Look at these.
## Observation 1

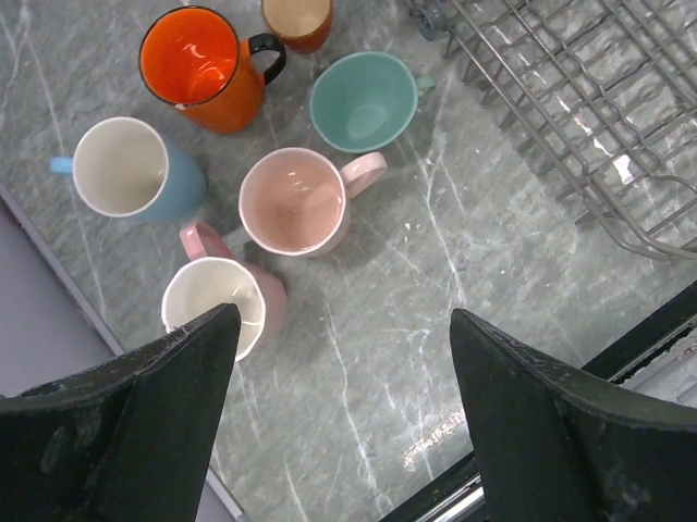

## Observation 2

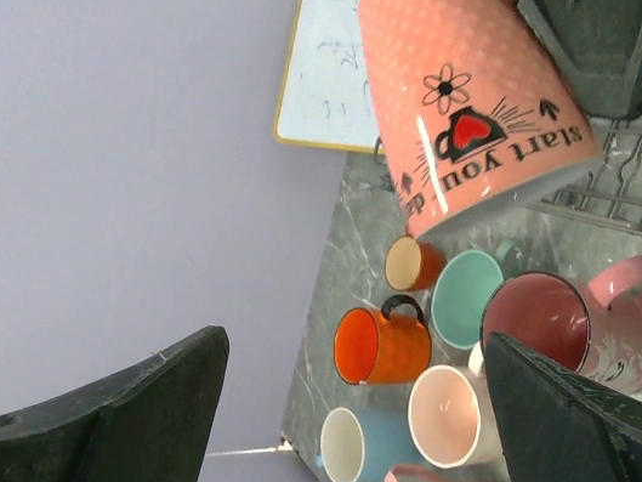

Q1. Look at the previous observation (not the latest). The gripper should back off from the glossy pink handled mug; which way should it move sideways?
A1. Right.

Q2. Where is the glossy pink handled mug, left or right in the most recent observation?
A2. Right.

